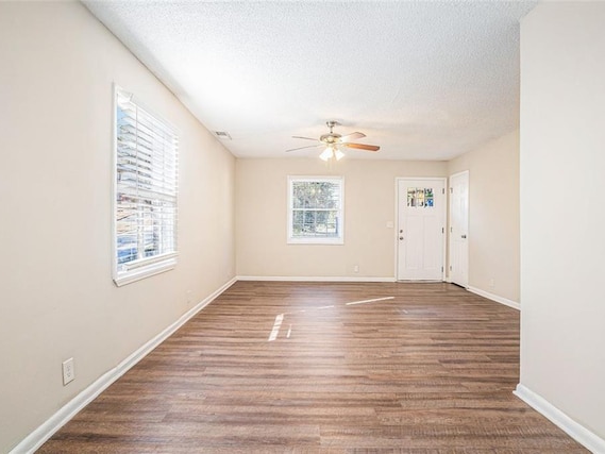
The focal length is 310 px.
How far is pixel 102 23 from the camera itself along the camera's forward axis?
2.06m

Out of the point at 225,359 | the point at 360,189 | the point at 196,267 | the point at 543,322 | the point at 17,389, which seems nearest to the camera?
the point at 17,389

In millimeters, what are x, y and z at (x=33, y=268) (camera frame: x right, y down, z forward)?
(-1319, 204, 1553)

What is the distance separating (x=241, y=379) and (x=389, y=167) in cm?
501

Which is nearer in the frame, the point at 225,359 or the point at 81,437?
the point at 81,437

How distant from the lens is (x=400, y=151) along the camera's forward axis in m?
5.41

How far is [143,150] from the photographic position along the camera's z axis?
2.62 metres

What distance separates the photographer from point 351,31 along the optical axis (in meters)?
2.06

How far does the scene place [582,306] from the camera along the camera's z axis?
154cm

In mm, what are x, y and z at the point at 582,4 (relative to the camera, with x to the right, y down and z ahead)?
(1408, -1118, 1537)

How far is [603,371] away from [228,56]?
2.96 metres

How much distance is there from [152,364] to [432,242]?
17.5ft

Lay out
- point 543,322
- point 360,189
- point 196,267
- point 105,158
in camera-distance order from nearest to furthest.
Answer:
point 543,322
point 105,158
point 196,267
point 360,189

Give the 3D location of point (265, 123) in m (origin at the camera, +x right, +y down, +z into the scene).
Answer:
(-0.47, -1.32, 3.99)

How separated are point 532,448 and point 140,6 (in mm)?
3248

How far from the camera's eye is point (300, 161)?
6.13 metres

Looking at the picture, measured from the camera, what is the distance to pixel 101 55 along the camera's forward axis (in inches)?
81.2

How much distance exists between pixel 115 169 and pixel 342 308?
3065 millimetres

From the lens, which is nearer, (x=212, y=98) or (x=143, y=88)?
(x=143, y=88)

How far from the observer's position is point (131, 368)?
7.85 ft

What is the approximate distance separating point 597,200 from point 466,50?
1443 mm

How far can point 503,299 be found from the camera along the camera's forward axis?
4409 millimetres

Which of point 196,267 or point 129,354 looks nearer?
point 129,354
